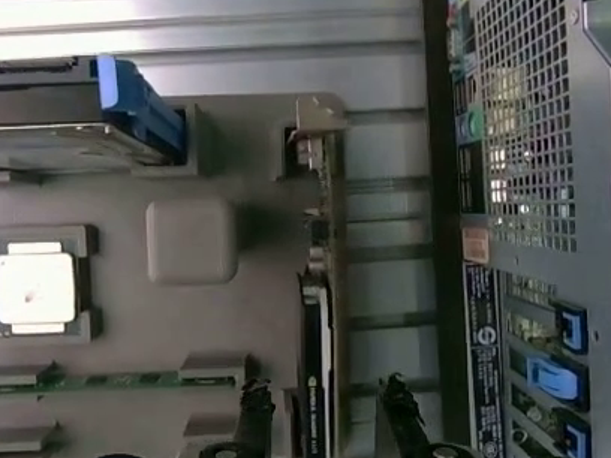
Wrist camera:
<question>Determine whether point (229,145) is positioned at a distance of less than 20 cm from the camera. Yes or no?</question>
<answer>no</answer>
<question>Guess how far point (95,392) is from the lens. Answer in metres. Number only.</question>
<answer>0.307</answer>
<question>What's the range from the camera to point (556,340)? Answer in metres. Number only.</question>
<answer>0.222</answer>
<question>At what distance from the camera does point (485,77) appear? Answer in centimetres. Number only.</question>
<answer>27.8</answer>
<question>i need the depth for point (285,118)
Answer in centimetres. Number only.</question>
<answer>33.5</answer>
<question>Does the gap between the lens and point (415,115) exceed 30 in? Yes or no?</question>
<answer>no</answer>
